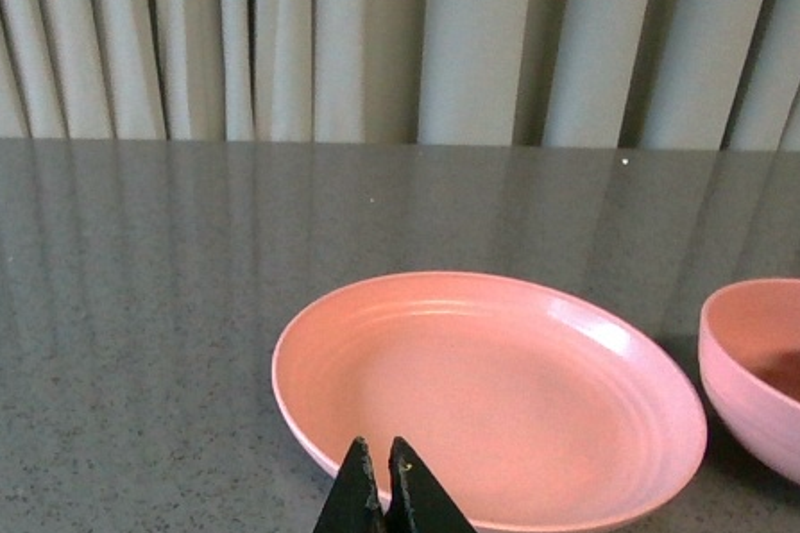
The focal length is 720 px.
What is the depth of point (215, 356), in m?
0.391
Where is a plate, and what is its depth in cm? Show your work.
Location: (557, 423)
Edge pixels: (285, 330), (691, 476)
Apparent size = √((691 - 285)² + (476 - 330)²) = 431 px
Actual size ≈ 18.8 cm
Depth = focal length × actual size / apparent size = 720 × 18.8 / 431 = 31.4 cm
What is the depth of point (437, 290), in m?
0.415
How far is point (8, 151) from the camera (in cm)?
68.9
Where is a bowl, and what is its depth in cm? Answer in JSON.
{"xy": [759, 324], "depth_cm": 35.9}
